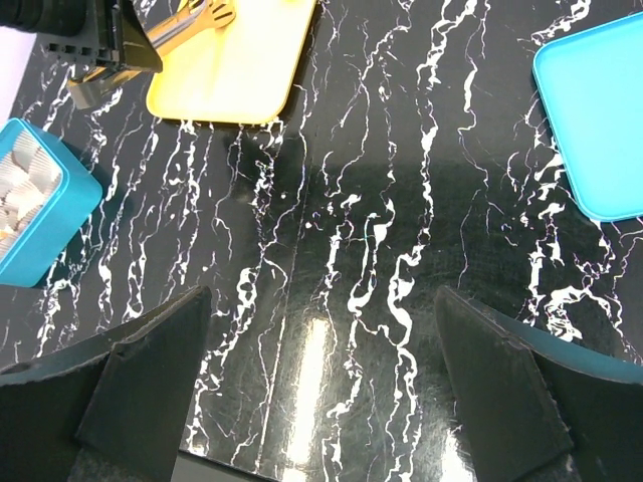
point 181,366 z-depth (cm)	11.9
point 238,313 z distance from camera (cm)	43.3
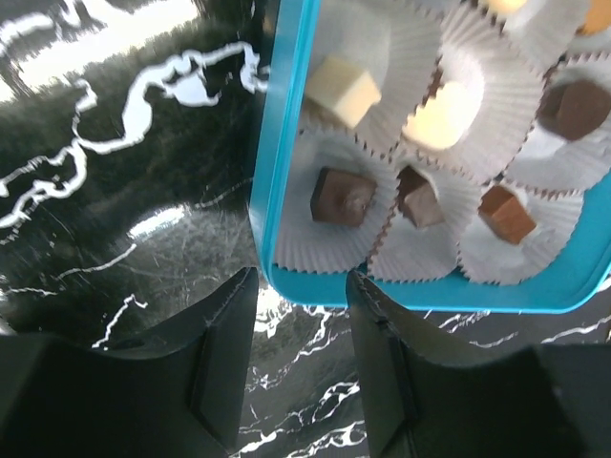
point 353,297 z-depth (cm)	13.5
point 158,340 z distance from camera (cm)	7.7
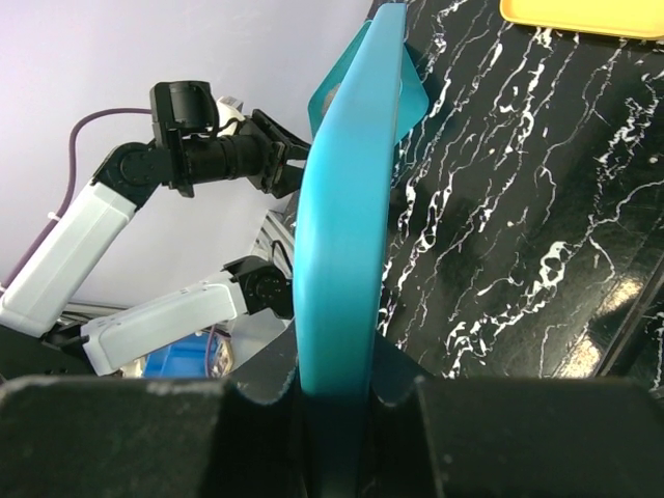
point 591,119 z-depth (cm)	36.3
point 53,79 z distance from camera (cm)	63.3
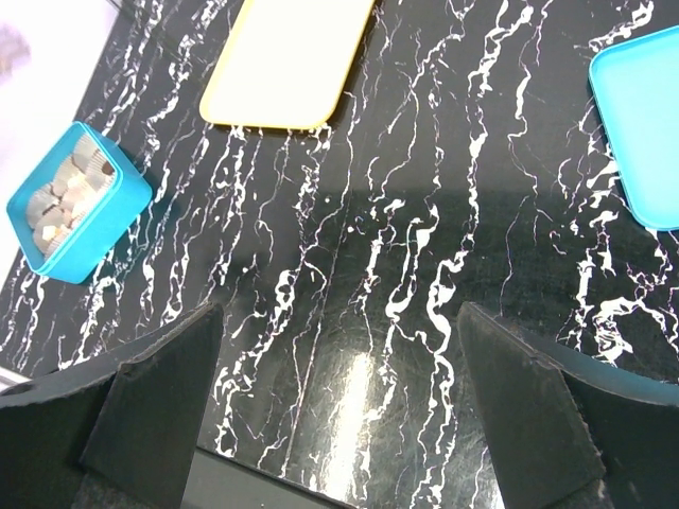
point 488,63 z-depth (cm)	44.4
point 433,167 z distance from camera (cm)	43.2
